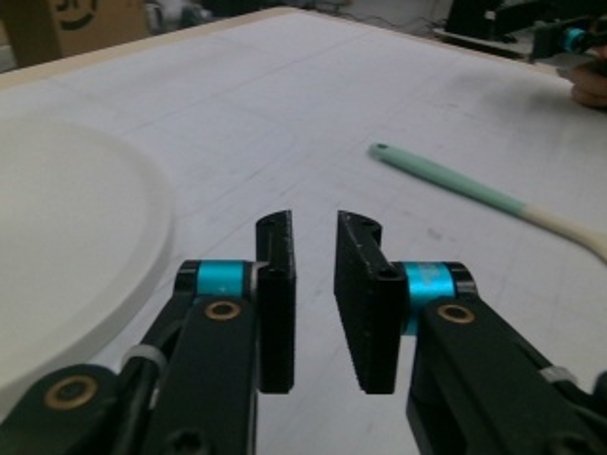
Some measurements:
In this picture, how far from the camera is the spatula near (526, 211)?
255 mm
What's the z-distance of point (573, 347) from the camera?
184 mm
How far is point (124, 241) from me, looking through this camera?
185 mm
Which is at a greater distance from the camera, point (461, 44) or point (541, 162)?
point (461, 44)
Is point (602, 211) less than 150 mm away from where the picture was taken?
no
